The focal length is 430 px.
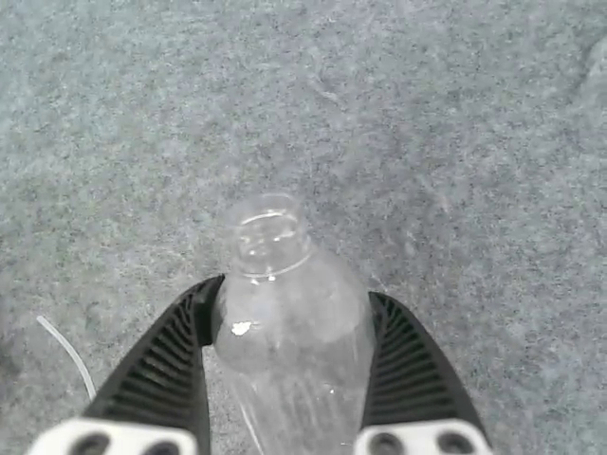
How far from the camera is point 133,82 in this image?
30.8 cm

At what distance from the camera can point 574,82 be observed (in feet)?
0.919

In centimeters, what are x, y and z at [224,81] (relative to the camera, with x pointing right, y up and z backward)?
(-6.2, 10.3, -30.1)

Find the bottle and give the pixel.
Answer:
[290, 328]

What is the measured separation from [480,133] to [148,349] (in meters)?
0.242

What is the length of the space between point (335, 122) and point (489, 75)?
0.357ft

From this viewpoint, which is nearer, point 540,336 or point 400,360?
point 400,360

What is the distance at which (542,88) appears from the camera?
0.920 ft

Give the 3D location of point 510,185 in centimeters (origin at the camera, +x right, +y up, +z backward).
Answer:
(11.9, 2.6, -25.9)

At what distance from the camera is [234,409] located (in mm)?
220

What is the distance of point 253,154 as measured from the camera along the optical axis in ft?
0.916

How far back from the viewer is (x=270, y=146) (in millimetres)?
280

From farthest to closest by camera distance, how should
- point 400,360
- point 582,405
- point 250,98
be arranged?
point 250,98 → point 582,405 → point 400,360

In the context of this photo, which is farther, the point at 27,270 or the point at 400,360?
the point at 27,270

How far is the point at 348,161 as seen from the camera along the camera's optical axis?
0.890ft

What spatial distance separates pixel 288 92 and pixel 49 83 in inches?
7.08

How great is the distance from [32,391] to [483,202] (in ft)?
0.928

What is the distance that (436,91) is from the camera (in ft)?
0.939
